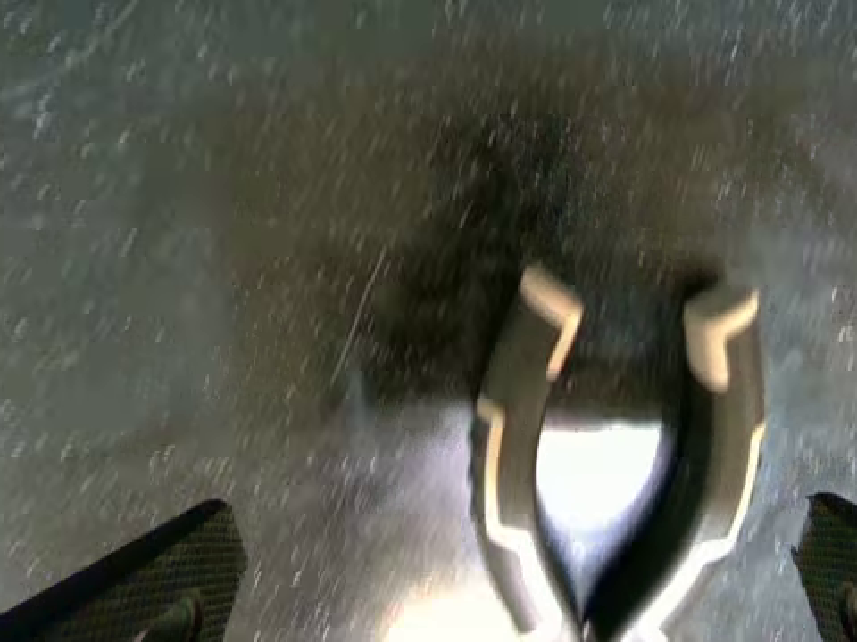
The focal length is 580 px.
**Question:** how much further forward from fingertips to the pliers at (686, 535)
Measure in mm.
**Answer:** 17 mm

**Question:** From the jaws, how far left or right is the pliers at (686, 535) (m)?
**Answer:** 0.035 m to the right

